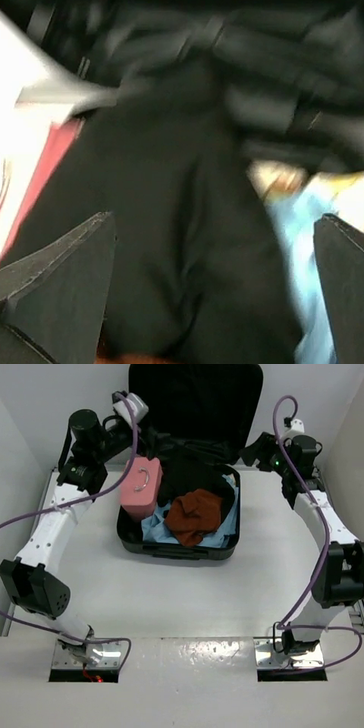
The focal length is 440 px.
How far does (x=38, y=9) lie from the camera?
494 mm

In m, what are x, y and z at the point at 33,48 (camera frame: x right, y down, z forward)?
(-0.173, -0.157, 0.519)

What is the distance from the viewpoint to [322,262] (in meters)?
0.138

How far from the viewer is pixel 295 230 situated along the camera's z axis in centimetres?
31.6

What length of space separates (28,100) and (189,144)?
23.67 inches

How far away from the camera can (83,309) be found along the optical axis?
0.385ft

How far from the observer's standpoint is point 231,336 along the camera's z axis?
0.999 feet

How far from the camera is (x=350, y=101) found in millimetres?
350

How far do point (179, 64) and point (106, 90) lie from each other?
0.113 meters

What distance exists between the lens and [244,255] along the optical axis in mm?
293

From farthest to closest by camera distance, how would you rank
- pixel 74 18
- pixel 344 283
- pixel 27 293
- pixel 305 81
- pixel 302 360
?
1. pixel 74 18
2. pixel 305 81
3. pixel 302 360
4. pixel 344 283
5. pixel 27 293

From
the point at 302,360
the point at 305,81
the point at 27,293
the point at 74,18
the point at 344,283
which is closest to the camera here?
the point at 27,293

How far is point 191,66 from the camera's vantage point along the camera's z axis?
1.423 ft

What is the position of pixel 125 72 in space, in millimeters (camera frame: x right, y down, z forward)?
(-65, -128, 514)

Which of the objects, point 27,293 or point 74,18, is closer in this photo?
point 27,293

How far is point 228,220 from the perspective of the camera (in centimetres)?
30.8

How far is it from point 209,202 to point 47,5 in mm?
325

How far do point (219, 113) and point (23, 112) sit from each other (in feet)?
1.871

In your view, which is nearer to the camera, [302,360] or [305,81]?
[302,360]

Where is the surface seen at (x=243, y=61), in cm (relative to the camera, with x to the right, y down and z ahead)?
(6.1, -11.8, 42.1)

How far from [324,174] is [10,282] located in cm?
31.9

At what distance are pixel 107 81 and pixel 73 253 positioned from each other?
0.443m

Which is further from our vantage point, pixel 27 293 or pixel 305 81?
pixel 305 81
